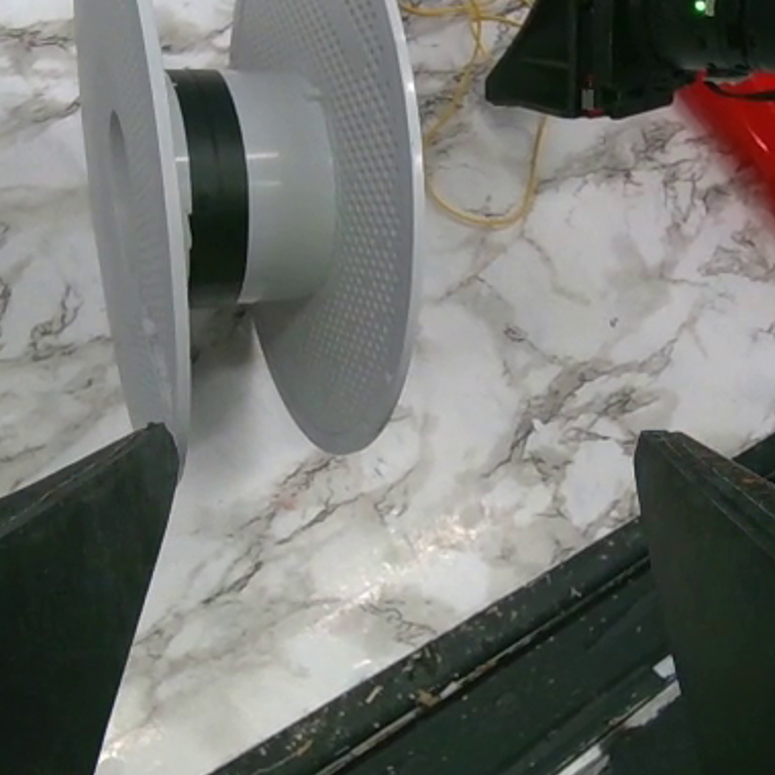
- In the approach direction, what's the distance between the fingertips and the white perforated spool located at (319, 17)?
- 163 mm
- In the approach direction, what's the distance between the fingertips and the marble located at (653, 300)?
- 258 mm
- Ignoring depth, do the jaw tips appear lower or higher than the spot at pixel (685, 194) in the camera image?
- Lower
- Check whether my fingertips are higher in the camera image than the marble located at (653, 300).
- No
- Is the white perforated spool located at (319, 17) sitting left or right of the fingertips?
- Left
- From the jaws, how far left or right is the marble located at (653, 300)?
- Right: 135 mm
